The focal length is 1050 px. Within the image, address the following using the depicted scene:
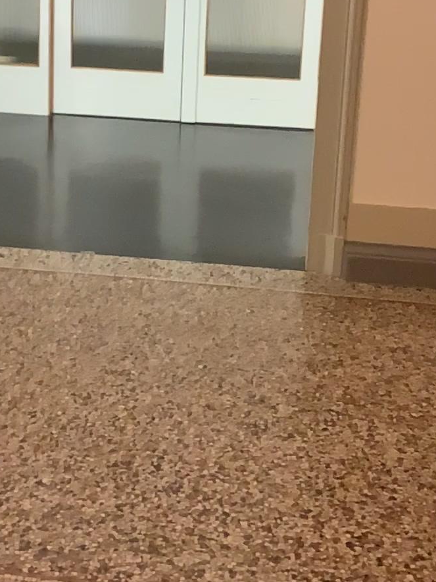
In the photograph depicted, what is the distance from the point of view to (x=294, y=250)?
15.3 ft

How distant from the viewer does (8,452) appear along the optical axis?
9.77 ft

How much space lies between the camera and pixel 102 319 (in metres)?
3.90

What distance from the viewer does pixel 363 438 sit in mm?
3151

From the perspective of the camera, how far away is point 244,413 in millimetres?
3273

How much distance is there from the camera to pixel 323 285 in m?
4.33

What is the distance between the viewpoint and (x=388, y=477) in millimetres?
2952

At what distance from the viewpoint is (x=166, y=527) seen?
269cm

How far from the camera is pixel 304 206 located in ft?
15.0

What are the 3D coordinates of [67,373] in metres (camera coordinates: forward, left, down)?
(3.46, 0.49, 0.27)
